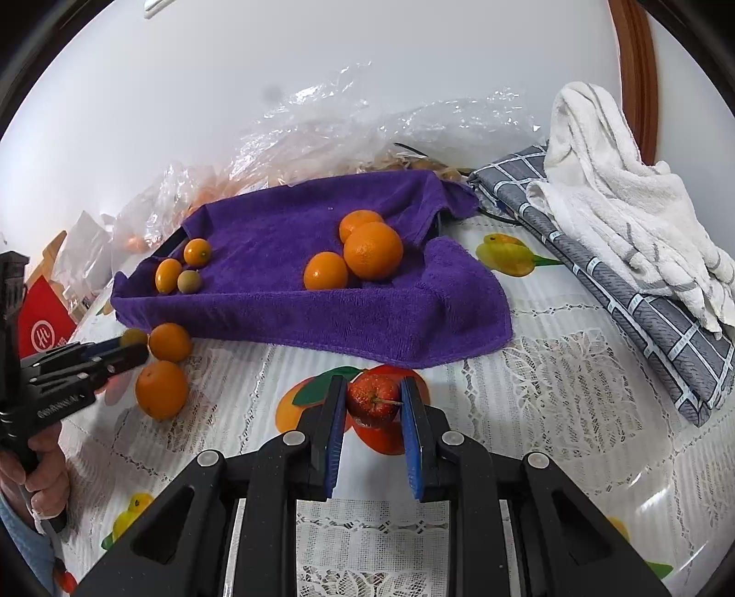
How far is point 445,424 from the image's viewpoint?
0.085 meters

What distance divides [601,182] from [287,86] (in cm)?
42.7

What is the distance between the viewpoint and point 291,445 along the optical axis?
7.3cm

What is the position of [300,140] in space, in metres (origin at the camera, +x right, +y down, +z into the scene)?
(-0.102, -0.239, 0.331)

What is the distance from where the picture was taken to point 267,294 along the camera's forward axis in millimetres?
161

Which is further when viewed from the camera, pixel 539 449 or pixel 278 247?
pixel 278 247

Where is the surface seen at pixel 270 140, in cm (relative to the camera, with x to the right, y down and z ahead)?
(-15.1, -25.2, 33.8)

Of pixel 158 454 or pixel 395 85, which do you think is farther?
pixel 395 85

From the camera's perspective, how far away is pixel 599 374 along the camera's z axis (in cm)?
12.4

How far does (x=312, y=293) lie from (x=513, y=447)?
13.2 cm

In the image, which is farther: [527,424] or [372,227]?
[372,227]

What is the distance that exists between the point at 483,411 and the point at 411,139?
27.1 centimetres

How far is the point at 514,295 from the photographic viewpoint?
7.08 inches

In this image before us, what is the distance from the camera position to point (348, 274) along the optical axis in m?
0.195

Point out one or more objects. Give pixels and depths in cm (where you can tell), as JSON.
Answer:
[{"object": "table", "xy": [574, 436], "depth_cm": 10.5}, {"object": "white towel", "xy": [620, 193]}, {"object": "oranges", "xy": [373, 250], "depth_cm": 18.1}, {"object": "plastic bags", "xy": [368, 124], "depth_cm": 29.9}, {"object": "purple towel", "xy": [322, 317], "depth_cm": 15.7}]

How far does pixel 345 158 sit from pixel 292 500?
0.337 m

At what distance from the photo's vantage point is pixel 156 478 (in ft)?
0.376

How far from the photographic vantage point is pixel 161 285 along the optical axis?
23.5 cm
